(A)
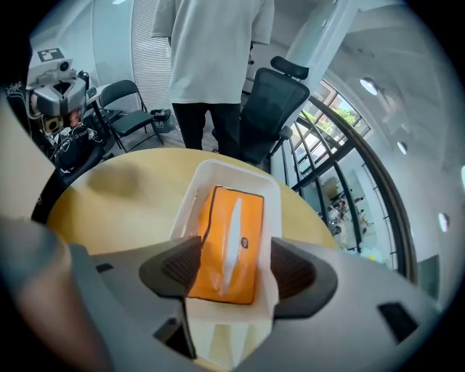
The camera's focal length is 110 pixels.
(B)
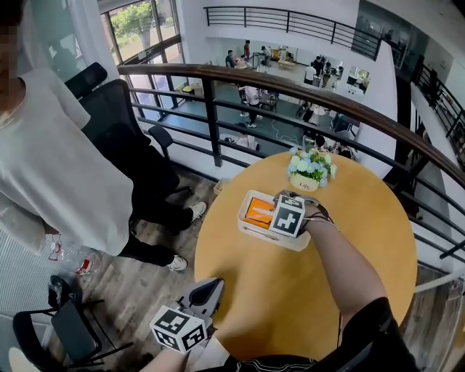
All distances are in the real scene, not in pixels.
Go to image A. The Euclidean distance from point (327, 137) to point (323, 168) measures 158.0 in.
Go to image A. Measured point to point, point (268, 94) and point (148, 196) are 40.4 in apart.
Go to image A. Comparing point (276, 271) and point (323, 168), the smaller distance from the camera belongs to point (276, 271).
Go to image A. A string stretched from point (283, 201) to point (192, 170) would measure 9.2 in.
